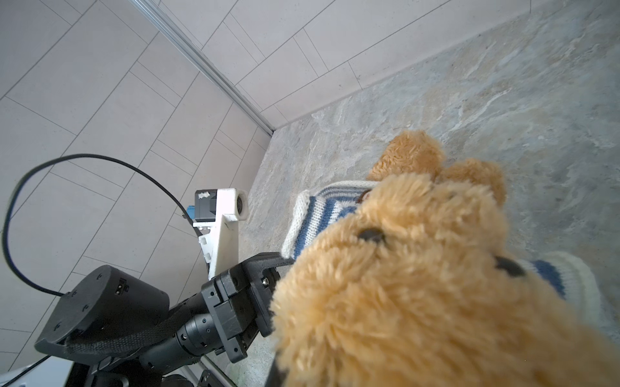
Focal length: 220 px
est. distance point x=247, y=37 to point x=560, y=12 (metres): 0.63
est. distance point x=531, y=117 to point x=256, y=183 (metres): 0.65
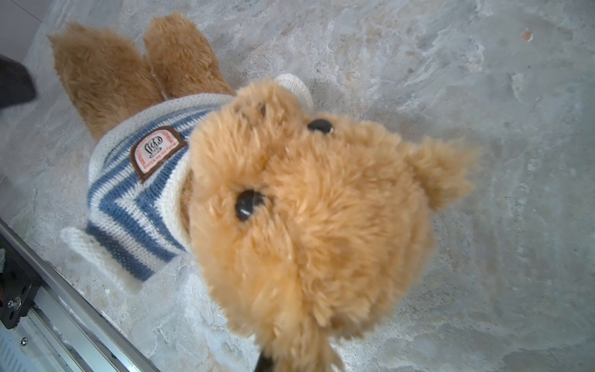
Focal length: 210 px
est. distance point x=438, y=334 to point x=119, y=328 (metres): 0.33
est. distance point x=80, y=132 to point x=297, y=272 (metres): 0.44
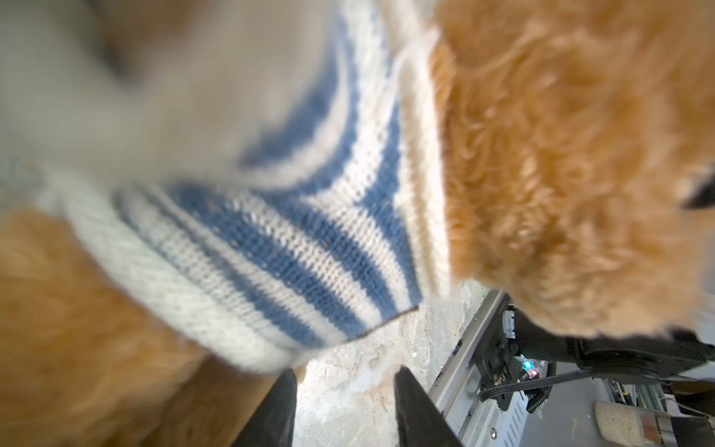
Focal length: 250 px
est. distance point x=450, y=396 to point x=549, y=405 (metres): 0.24
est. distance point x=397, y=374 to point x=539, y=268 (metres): 0.06
